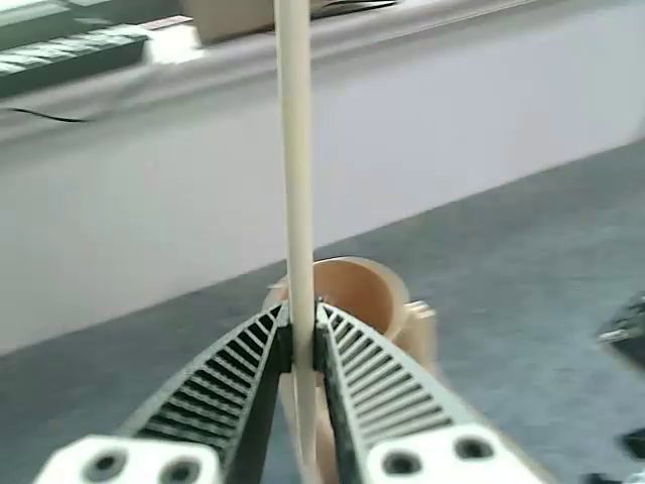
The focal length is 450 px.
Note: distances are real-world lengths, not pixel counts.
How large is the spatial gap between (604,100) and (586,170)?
0.139 meters

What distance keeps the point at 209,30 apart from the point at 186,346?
30.9 cm

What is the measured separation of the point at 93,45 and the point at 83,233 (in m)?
0.189

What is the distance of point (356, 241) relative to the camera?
56.2 centimetres

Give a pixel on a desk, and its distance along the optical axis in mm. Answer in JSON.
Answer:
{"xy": [152, 85], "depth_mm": 429}

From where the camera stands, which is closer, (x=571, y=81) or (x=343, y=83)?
(x=343, y=83)

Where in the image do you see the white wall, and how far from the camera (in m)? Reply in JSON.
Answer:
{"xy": [423, 132], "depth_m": 0.565}

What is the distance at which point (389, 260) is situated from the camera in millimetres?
521

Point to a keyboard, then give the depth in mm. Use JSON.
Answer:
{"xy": [71, 55], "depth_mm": 397}

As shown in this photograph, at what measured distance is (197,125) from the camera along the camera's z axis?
46.5 cm

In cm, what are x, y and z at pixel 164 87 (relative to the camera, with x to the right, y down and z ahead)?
(-14.9, -14.7, 43.4)

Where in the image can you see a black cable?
(40,115)

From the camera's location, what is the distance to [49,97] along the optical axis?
1.314 ft

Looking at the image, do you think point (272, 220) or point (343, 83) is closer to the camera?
point (343, 83)

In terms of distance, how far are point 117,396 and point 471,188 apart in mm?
506

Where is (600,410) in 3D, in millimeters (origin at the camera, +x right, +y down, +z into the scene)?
(209, 127, 341)

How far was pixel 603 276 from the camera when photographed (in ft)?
1.444

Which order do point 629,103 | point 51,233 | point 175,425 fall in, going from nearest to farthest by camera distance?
point 175,425, point 51,233, point 629,103

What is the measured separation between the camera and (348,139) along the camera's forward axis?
21.01 inches

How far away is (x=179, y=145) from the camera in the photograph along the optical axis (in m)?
0.470

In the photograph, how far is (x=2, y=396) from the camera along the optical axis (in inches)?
18.36
